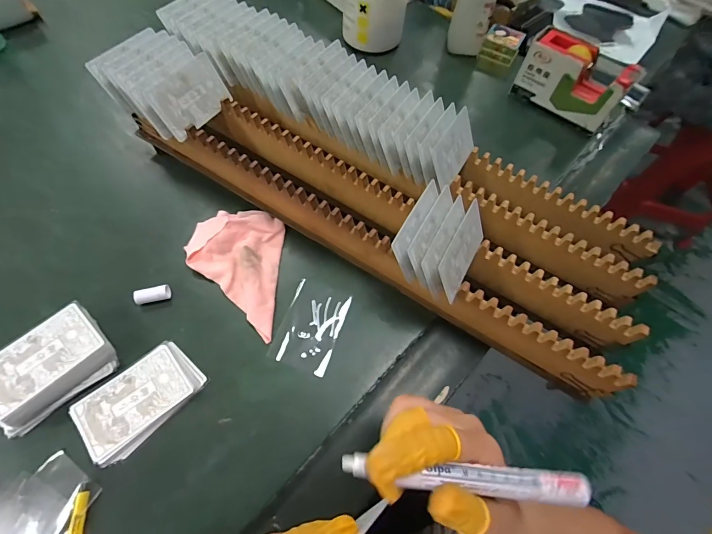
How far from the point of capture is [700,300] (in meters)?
1.259

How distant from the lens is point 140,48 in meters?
0.366

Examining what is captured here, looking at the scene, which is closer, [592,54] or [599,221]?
[599,221]

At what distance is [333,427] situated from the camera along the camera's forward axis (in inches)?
12.43

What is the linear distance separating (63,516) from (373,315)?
291 mm

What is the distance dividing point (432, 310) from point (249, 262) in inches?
7.68

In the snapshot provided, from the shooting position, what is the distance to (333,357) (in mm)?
338

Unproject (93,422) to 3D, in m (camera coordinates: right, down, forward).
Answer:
(-0.218, 0.129, 0.292)

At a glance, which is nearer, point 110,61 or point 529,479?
point 529,479

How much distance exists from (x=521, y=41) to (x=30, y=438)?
0.765m

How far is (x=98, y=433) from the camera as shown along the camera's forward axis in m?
0.288

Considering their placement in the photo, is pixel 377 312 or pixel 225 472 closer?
pixel 225 472

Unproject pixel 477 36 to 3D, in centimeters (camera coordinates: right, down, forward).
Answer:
(18.5, -35.3, 53.7)

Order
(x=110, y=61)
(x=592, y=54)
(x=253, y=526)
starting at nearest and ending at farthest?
1. (x=253, y=526)
2. (x=110, y=61)
3. (x=592, y=54)

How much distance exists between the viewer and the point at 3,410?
273 millimetres

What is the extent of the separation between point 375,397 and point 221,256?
214 millimetres

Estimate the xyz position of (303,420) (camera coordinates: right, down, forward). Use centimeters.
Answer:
(-4.7, 13.7, 31.3)

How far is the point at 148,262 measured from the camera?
37.7cm

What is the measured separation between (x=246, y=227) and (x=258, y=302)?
8.6cm

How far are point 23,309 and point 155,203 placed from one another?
0.539ft

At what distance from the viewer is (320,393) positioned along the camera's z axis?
0.324 m

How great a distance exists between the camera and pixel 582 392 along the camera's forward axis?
33.0 cm

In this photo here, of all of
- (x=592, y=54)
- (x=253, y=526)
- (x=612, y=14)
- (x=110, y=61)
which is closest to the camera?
(x=253, y=526)
